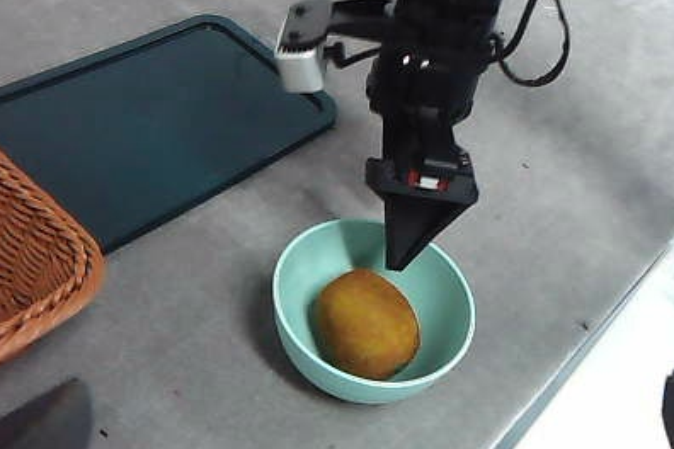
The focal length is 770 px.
which way to nudge the arm for the bowl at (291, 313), left or right left
How far must I translate sideways so my jaws align with the yellowish fruit (m)? Roughly is fine. Just the number. Positive means left. +0.01
How far is the yellowish fruit beyond where the jaws currently end, along the gripper axis (m)? Roughly is fine. Just the number. 0.29
Where along the depth axis is the bowl, counting from the camera (m)? Roughly is fine. Just the number. 0.47
